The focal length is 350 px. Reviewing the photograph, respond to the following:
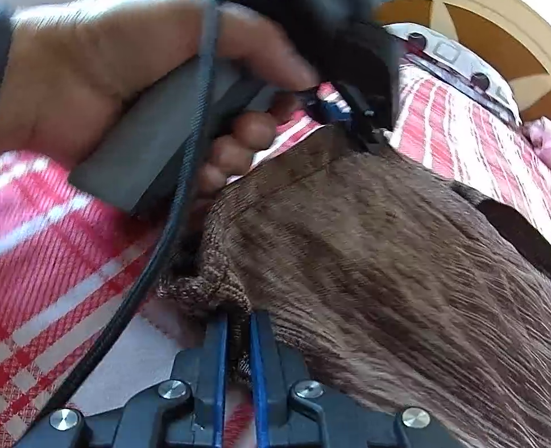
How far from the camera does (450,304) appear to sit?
0.555 feet

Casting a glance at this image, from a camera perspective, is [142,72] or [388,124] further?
[388,124]

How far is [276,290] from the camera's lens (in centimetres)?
14.6

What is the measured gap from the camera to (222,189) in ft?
0.511

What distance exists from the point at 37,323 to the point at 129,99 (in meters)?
0.095

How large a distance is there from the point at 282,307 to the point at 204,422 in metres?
0.076

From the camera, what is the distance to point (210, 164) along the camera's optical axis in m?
0.144

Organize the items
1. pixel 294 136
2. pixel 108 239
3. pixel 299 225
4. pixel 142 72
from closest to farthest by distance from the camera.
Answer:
1. pixel 142 72
2. pixel 108 239
3. pixel 299 225
4. pixel 294 136

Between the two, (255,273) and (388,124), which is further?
(388,124)

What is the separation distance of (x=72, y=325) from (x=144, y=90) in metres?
0.095

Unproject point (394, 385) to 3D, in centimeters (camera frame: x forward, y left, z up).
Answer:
(13.5, -5.4, -6.9)

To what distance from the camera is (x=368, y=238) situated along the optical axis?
187 millimetres

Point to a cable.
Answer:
[140, 287]

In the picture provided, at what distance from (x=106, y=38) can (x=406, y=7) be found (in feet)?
5.471

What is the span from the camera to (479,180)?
1.277ft

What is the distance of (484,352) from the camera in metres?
0.152

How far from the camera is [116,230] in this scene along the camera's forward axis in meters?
0.147

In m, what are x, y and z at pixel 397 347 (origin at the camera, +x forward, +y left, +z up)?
(0.147, -0.057, -0.056)
